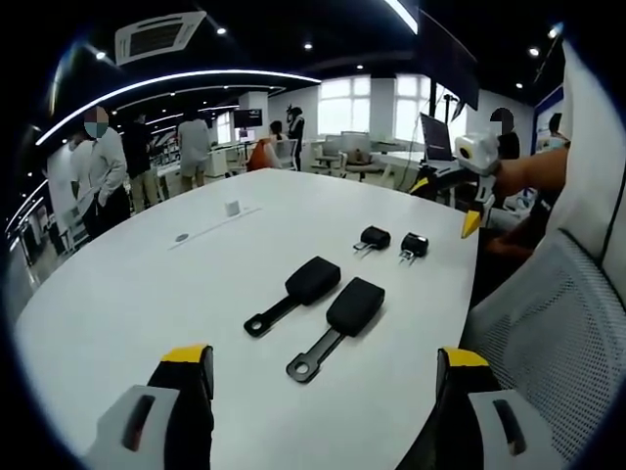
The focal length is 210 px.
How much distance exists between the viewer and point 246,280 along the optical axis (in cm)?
32.3

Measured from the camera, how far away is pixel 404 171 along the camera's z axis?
2.258m

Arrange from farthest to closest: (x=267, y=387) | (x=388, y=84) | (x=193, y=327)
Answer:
(x=388, y=84)
(x=193, y=327)
(x=267, y=387)

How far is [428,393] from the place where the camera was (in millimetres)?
163

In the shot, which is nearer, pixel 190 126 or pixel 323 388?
pixel 323 388

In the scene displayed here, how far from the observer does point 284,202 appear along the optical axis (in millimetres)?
633

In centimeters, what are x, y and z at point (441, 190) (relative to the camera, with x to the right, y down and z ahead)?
(22.3, -11.1, 33.2)

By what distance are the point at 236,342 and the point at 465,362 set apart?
0.240 m

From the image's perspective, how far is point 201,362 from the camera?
7.4 centimetres

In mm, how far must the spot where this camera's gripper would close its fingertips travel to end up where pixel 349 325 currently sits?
120

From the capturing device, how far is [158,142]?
316.0 centimetres

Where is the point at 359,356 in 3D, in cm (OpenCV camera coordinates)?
(4.2, 12.3, 21.3)

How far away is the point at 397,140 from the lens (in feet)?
12.832

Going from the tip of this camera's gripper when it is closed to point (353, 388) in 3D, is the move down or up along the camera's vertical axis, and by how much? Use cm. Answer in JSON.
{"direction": "down", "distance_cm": 8.5}

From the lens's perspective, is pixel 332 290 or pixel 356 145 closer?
pixel 332 290

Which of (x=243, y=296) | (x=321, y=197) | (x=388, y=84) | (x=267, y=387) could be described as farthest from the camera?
(x=388, y=84)

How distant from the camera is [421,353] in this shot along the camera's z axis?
8.18 inches

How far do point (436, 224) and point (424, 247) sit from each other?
0.623 feet

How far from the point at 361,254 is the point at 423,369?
24.2cm

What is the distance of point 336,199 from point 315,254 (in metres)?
0.320

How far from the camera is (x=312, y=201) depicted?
0.640 m

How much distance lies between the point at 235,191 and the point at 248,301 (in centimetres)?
62.9

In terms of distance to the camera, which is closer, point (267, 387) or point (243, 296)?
point (267, 387)

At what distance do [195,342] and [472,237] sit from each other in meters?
0.638

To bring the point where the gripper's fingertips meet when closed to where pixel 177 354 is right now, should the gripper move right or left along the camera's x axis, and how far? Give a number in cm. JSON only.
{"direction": "left", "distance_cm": 7.5}

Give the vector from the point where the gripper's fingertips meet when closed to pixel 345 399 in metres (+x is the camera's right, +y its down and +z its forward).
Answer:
(0.020, 0.092, 0.054)

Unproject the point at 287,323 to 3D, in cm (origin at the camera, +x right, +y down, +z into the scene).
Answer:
(-4.6, 9.5, 25.4)
